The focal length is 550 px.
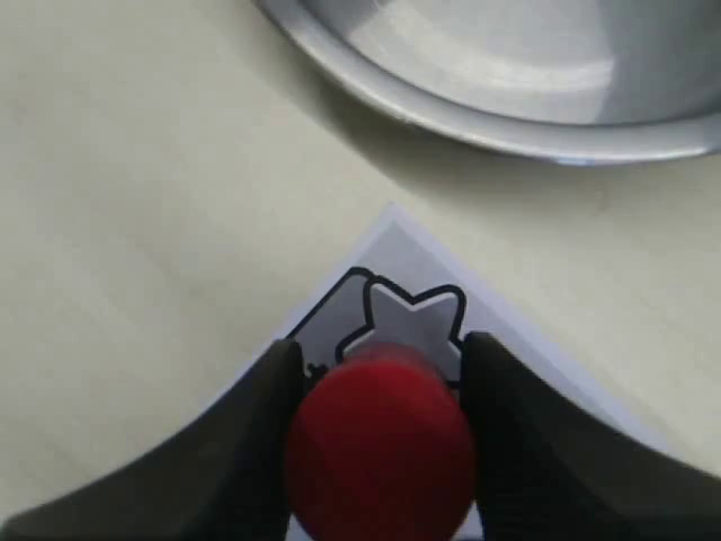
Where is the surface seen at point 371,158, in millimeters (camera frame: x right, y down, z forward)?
(3, -26, 158)

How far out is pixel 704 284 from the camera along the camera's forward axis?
0.14 meters

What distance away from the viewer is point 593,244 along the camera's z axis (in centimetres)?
14.9

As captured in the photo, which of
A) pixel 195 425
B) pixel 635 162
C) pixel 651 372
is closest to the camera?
pixel 195 425

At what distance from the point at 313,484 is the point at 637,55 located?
13.6cm

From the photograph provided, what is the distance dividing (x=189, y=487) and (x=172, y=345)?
100mm

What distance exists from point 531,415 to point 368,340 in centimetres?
7.4

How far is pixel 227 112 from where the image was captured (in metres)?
0.16

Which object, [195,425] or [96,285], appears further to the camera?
[96,285]

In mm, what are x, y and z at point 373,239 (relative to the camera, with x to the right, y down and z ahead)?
(4, -3, 155)

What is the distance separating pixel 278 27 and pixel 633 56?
0.316ft

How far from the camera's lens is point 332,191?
158 mm

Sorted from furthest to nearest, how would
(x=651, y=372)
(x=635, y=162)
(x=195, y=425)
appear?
(x=651, y=372)
(x=635, y=162)
(x=195, y=425)

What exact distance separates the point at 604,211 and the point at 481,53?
55mm

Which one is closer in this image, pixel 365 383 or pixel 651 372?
pixel 365 383

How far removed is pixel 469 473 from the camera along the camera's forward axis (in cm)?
9.2

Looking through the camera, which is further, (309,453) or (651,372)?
(651,372)

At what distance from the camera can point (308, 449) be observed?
9.5 centimetres

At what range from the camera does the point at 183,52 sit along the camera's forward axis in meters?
0.17

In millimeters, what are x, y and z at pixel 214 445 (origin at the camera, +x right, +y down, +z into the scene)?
(-20, 27, 75)

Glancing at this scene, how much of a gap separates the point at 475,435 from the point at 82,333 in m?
0.12

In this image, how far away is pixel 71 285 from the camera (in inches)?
6.39

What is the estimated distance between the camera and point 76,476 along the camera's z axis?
0.512ft
